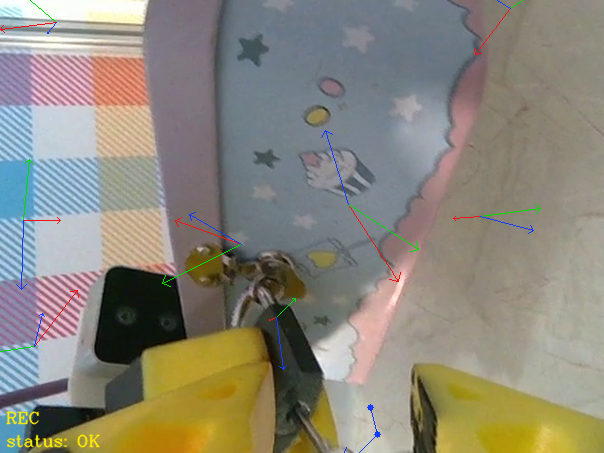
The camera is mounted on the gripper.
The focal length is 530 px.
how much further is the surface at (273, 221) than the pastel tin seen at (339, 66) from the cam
1.5 in.
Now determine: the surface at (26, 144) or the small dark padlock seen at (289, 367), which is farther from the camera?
The surface at (26, 144).
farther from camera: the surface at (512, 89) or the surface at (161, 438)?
The surface at (512, 89).
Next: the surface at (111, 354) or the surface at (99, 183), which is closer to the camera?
The surface at (111, 354).
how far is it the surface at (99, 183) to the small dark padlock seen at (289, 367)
29.7 in.
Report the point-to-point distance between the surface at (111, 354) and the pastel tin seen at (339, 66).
6.1 in.
